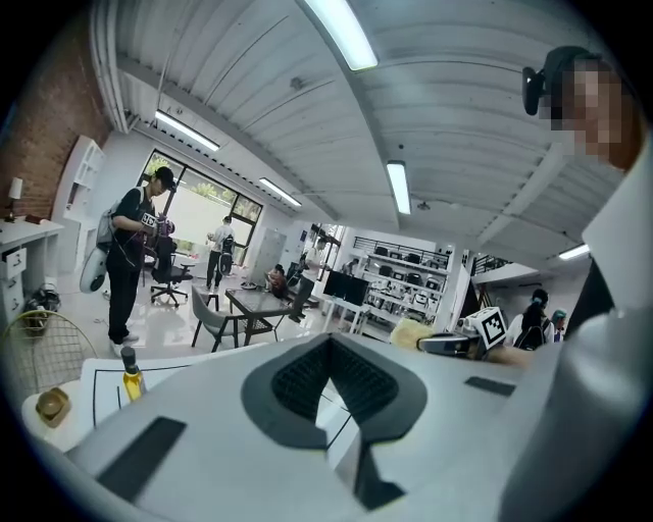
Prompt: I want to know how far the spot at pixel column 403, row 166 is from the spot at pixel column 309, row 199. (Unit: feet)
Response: Around 8.5 feet, point to point.

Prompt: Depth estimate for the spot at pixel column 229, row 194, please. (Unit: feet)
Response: That's 12.4 feet.

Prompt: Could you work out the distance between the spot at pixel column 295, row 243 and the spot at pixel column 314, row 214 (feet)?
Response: Looks like 4.7 feet.

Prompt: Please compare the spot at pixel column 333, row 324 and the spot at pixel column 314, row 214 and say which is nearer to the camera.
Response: The spot at pixel column 333, row 324 is closer to the camera.

